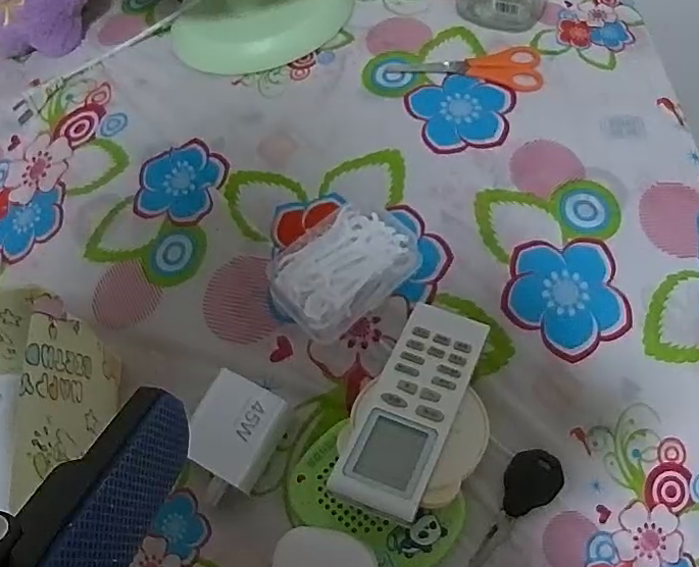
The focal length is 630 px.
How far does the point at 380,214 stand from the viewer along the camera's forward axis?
41.2cm

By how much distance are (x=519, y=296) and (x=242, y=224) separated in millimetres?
193

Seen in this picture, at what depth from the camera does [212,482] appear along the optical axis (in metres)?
0.343

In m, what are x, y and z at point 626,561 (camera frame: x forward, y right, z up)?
(0.286, 0.139, -0.151)

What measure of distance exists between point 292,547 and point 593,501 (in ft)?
0.523

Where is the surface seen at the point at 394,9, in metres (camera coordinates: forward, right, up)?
(0.536, 0.036, 0.250)

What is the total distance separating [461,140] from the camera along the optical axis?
445 mm

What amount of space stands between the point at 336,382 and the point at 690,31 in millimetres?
619

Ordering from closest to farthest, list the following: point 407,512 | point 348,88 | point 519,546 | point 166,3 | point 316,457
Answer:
point 407,512 → point 519,546 → point 316,457 → point 348,88 → point 166,3

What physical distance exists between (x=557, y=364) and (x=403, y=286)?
106 millimetres

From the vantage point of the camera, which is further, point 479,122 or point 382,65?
point 382,65

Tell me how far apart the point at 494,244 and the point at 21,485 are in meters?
0.310

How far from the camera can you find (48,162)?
0.491 m

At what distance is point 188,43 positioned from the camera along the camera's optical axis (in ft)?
1.733

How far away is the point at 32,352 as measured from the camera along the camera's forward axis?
0.945ft

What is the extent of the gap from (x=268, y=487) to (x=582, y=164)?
301 mm

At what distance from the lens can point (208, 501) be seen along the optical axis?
1.109 ft

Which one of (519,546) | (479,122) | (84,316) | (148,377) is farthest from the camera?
(479,122)

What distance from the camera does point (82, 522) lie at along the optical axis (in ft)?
0.272

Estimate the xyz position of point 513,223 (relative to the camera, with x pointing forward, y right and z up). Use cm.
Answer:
(40.2, 10.8, 3.9)

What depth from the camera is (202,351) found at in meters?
0.385

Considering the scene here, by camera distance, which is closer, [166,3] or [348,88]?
[348,88]

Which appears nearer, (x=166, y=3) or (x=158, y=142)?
(x=158, y=142)
